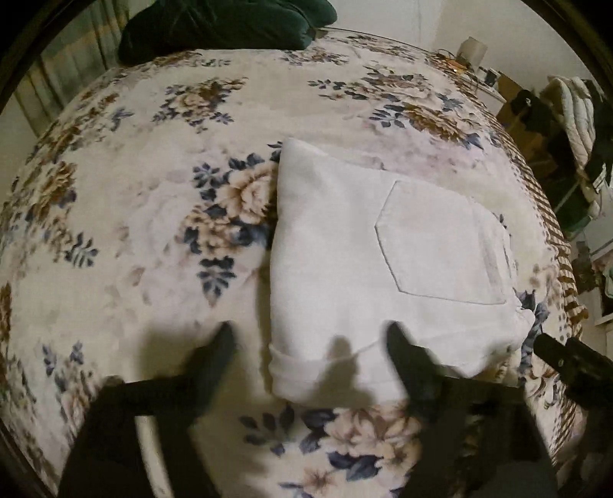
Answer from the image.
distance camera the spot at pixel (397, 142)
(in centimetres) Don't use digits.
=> thirty-two centimetres
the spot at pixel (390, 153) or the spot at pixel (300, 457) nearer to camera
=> the spot at pixel (300, 457)
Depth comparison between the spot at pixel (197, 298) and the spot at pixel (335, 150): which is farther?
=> the spot at pixel (335, 150)
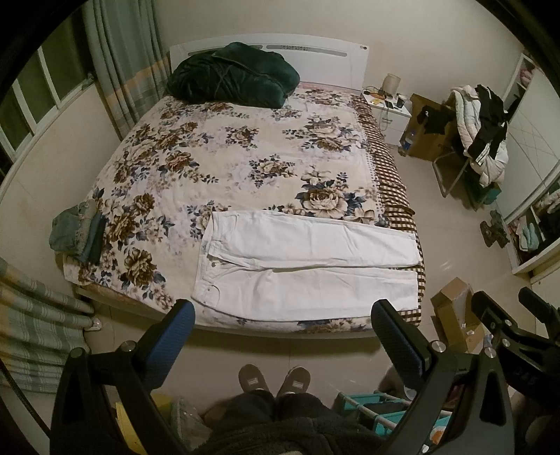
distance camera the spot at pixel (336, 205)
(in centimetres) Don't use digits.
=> eighty-two centimetres
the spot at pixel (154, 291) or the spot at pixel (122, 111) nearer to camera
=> the spot at pixel (154, 291)
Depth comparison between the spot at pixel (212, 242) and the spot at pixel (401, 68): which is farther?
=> the spot at pixel (401, 68)
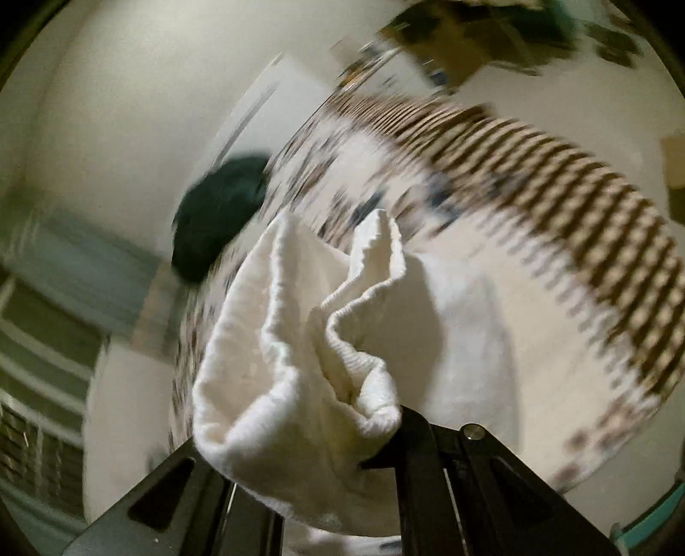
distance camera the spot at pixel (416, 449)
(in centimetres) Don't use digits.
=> seven centimetres
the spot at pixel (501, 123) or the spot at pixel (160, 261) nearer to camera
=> the spot at pixel (501, 123)
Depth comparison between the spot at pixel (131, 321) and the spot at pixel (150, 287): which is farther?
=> the spot at pixel (150, 287)
